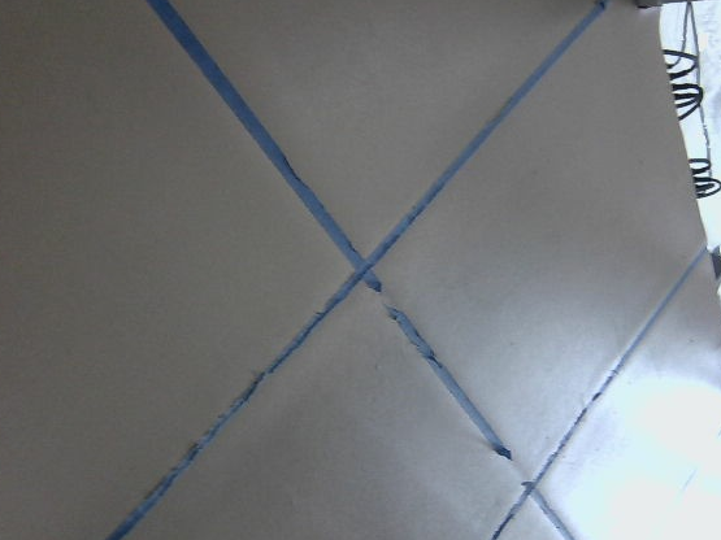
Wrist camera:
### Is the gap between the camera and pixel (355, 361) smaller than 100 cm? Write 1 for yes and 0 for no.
1

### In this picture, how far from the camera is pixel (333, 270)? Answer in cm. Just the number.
44.7

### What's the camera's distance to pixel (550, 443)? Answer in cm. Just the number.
68.8

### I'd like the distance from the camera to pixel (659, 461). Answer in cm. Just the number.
88.8

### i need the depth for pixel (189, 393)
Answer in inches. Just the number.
15.9

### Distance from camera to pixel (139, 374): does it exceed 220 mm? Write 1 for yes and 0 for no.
1

